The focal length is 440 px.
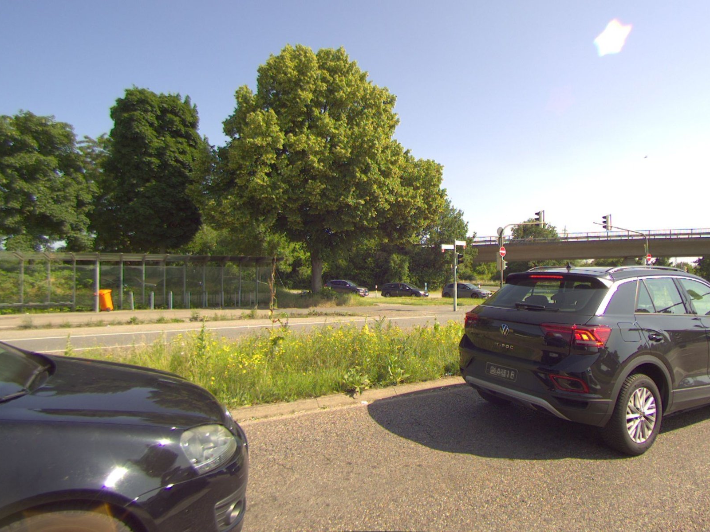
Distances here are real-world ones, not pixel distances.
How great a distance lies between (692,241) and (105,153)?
6639 cm

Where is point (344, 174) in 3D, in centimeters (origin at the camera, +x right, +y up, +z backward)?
(-47, 419, -2089)

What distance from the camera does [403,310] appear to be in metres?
19.6

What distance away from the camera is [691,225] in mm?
52758

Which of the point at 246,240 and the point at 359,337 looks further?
the point at 246,240

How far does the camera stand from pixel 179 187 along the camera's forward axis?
91.4 feet

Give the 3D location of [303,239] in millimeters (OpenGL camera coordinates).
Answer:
(-3009, 1502, -26153)

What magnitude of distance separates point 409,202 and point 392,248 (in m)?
32.5

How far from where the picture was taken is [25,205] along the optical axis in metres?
25.4

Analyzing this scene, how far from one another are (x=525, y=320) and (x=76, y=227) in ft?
102

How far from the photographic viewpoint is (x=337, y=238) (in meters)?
25.5

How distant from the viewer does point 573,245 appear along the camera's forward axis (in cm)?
5920

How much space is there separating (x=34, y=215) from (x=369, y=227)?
19592mm

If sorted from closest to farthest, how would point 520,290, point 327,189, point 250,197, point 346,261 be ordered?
point 520,290
point 327,189
point 250,197
point 346,261

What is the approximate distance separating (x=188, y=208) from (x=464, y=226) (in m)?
35.8

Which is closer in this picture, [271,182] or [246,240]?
[271,182]

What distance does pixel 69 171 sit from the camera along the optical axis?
26.9m

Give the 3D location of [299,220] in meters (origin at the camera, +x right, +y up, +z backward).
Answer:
(-2.86, 2.27, -22.86)

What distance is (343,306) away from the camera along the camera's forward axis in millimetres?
22197

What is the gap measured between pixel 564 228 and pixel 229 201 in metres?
48.3

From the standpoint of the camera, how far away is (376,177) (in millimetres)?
21336

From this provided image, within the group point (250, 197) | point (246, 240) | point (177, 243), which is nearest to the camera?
point (250, 197)

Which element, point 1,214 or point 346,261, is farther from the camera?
point 346,261
